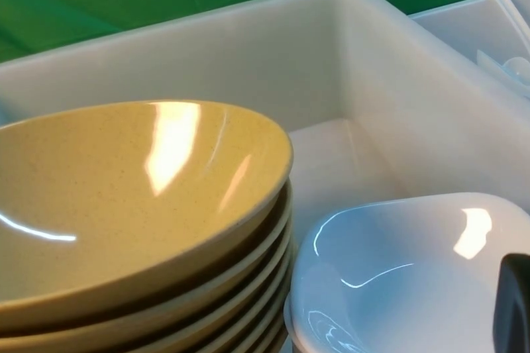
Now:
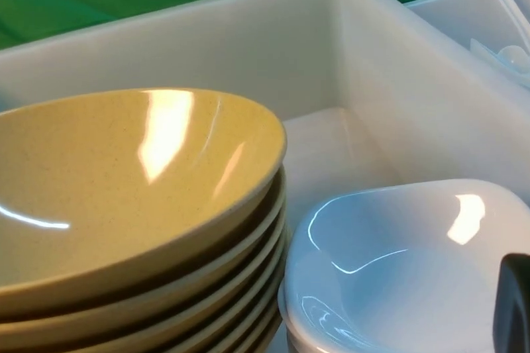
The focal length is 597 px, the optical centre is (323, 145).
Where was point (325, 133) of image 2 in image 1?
[330, 144]
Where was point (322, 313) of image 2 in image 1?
[329, 328]
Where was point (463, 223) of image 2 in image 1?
[469, 237]
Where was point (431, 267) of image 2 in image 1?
[437, 281]
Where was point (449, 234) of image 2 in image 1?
[455, 248]
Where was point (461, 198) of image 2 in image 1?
[467, 212]
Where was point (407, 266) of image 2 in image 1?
[413, 280]
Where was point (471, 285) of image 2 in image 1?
[477, 300]
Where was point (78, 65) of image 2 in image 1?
[85, 76]
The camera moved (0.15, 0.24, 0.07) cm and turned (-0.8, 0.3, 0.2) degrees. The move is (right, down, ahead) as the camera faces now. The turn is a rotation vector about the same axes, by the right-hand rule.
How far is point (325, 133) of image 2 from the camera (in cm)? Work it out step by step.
Match in image 1: (330, 144)
Lens distortion: small
Corrected for the turn = (330, 144) rotated by (0.8, -0.3, -0.2) degrees = (327, 136)
Shift in y = 136 - 133 = 3 px, too small to triangulate
Estimated depth ≈ 62.9 cm
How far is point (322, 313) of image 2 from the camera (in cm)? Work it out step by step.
Match in image 1: (329, 328)
Lens distortion: small
Corrected for the turn = (329, 328) rotated by (0.8, -0.3, -0.2) degrees = (326, 319)
Shift in y = 319 - 313 = 6 px, too small to triangulate
Estimated depth ≈ 28.2 cm
